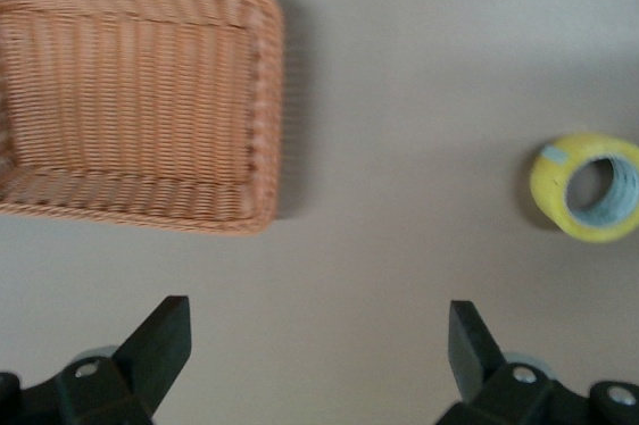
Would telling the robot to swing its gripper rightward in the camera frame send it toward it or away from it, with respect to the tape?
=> toward it
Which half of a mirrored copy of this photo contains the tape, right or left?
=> left
